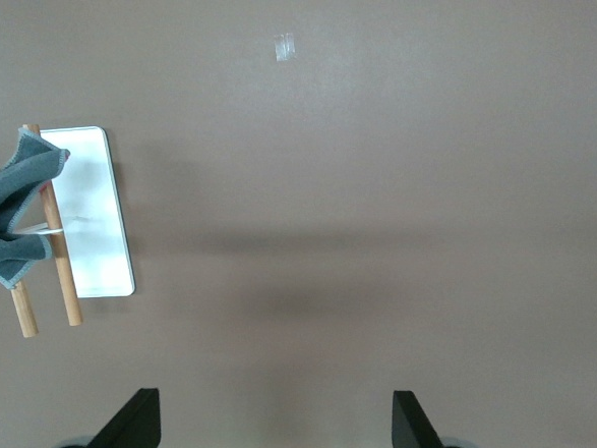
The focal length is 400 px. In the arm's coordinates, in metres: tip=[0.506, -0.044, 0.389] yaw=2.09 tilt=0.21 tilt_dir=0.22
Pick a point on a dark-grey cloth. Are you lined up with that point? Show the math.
Dark-grey cloth: at (5, 196)
Where the gripper would land: (313, 211)
Error right in the picture ≈ -0.303 m
Error up in the picture ≈ 0.051 m
Picture right, in the arm's axes = (cos(yaw), sin(yaw)) = (cos(2.09), sin(2.09)) = (-0.496, 0.868)
Picture up, in the arm's axes = (-sin(yaw), cos(yaw)) = (-0.868, -0.496)
Move = error right × picture right + error up × picture up = -0.303 × (-0.496, 0.868) + 0.051 × (-0.868, -0.496) = (0.106, -0.288) m
New position = tip + move = (0.506, -0.044) + (0.106, -0.288) = (0.612, -0.332) m
Length of the move = √(0.106² + (-0.288)²) = 0.307 m
Lined up (within 0.02 m)? 0.307 ≥ 0.02, so no
